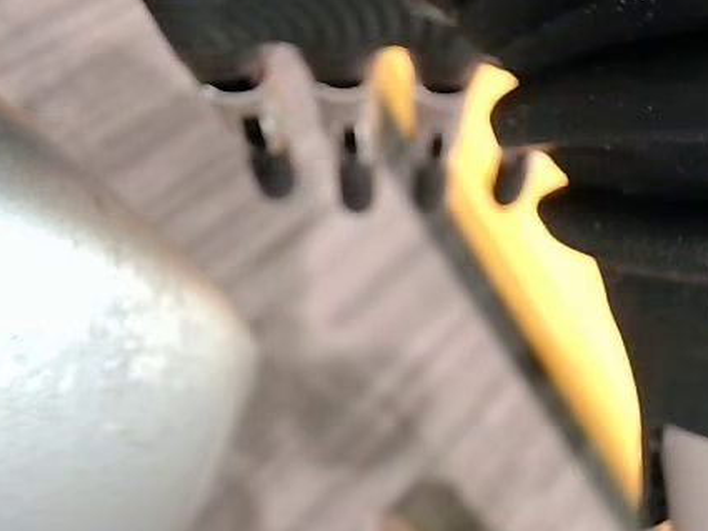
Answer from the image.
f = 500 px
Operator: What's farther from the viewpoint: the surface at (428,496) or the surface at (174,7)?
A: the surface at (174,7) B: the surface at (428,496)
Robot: B
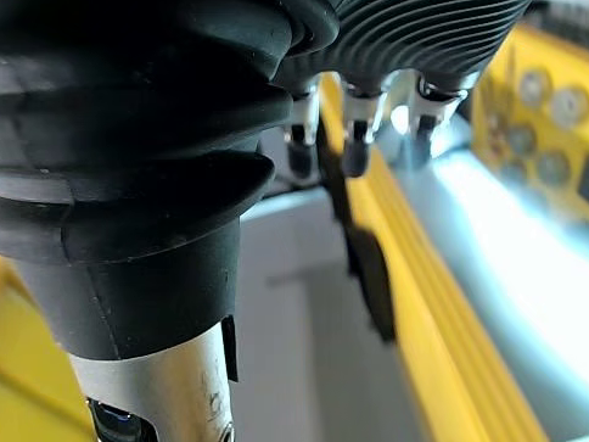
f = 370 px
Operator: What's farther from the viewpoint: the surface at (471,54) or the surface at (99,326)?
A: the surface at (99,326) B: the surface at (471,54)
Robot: B
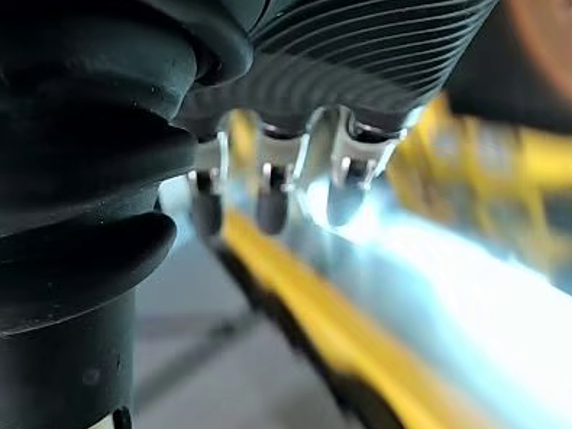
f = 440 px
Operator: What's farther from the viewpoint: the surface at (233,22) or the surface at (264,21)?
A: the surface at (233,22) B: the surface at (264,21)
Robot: B
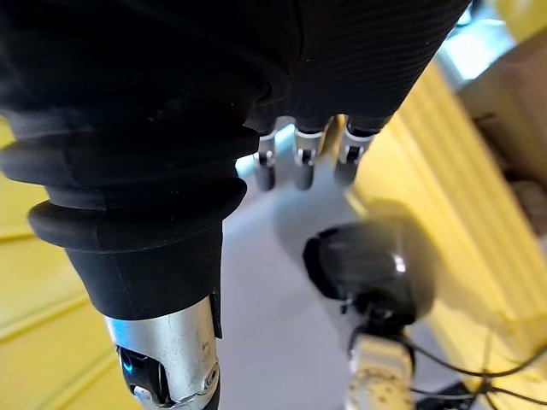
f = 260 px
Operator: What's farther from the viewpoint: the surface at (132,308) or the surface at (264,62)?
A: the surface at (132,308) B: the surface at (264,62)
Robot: A
